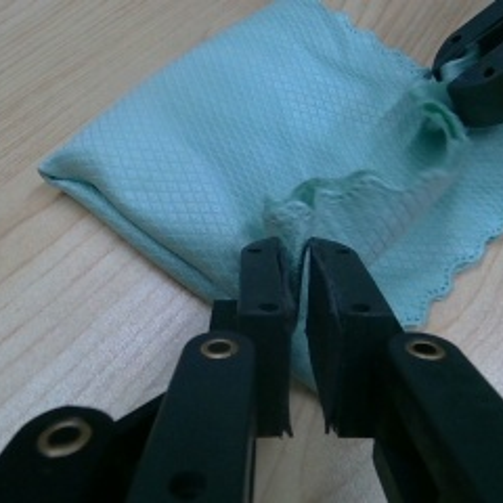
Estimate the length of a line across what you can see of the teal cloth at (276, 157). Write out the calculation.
Physical size ≈ 11.7 cm
Opposite edges: (147, 82), (463, 267)
Size in pixels = √((463 − 147)² + (267 − 82)²) = 366 px
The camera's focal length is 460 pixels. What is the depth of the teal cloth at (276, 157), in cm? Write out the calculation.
Distance from the camera = focal length × physical size / size in pixels = 460 × 11.7 / 366 = 14.7 cm
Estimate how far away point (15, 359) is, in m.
0.120
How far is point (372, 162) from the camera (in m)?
0.142
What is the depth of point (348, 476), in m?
0.106
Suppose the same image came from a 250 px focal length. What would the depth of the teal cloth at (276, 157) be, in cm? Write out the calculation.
Distance from the camera = focal length × physical size / size in pixels = 250 × 11.7 / 366 = 8.0 cm
